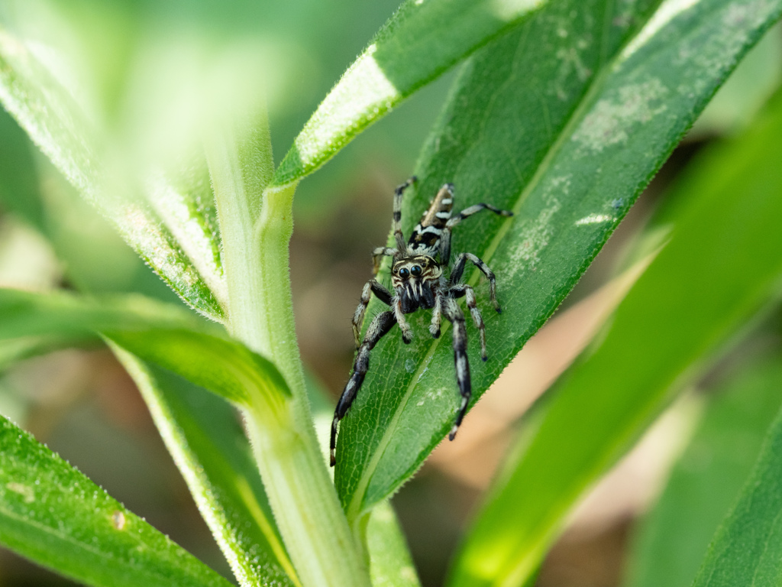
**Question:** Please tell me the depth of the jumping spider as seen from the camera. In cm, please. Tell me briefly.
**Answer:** That's 6.3 centimetres.

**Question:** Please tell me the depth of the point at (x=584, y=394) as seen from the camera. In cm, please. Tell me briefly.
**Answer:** That's 4.7 centimetres.

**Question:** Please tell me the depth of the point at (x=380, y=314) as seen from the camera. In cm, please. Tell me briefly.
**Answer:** That's 5.8 centimetres.

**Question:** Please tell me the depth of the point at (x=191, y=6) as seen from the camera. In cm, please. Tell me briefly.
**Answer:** That's 2.7 centimetres.

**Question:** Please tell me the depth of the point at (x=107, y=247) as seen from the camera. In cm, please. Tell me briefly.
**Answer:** That's 7.4 centimetres.

